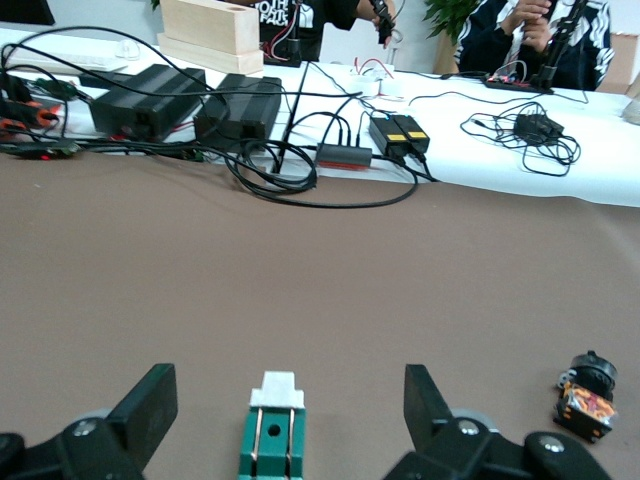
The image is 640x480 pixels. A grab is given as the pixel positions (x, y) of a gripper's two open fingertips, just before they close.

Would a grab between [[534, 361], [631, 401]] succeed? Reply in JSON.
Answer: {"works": true}

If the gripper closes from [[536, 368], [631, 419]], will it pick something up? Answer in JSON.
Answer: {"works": true}

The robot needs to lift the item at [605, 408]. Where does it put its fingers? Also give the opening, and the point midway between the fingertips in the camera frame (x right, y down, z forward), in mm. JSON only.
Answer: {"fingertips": [[546, 378], [617, 417]], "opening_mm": 58, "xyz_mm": [228, 135, 340]}

